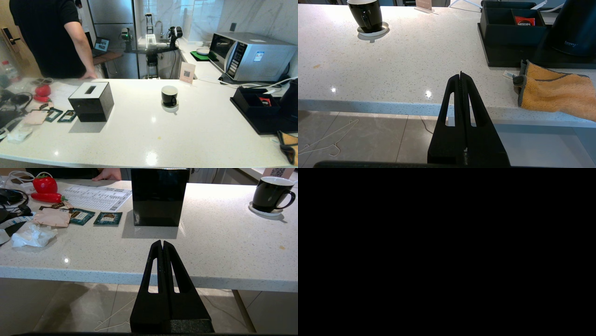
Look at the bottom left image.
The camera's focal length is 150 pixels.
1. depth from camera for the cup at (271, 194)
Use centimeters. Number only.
47.4
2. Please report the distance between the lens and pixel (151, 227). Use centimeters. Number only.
43.6
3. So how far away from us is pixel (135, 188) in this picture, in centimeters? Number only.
36.1
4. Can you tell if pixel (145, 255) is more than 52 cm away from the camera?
nope
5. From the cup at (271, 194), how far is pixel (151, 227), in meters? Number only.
0.398
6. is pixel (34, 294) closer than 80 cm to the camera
nope
